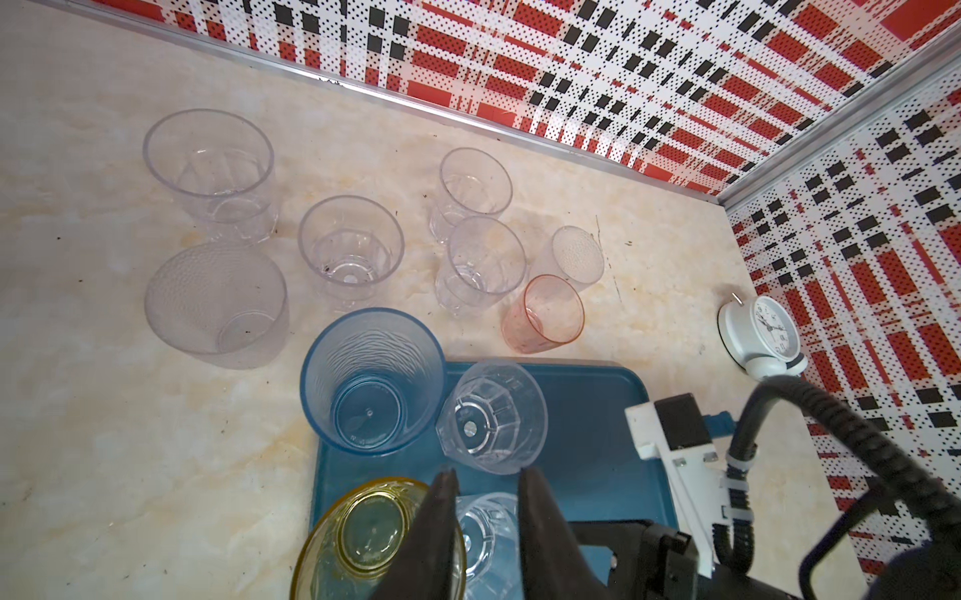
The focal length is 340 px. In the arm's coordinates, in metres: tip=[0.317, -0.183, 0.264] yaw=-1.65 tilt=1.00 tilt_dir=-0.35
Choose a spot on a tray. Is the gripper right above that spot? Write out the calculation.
Tray: at (605, 486)
Spot straight below the gripper: (379, 484)
Offset right in the picture ~ 0.250 m
Offset up in the picture ~ -0.002 m
Picture right, in the arm's axes = (cos(yaw), sin(yaw)) = (cos(-1.65), sin(-1.65)) = (-0.079, -0.997)
Picture up, in the arm's axes = (-sin(yaw), cos(yaw)) = (0.997, -0.079)
Move = offset right * picture right + offset up * picture up = 0.250 * (-0.079, -0.997) + (-0.002) * (0.997, -0.079) = (-0.022, -0.249) m
Target = tip + move = (0.317, -0.183) + (-0.022, -0.249) = (0.295, -0.432) m
Length of the move = sqrt((-0.022)**2 + (-0.249)**2) = 0.250 m
Lined up (within 0.02 m)? 0.250 >= 0.02, so no
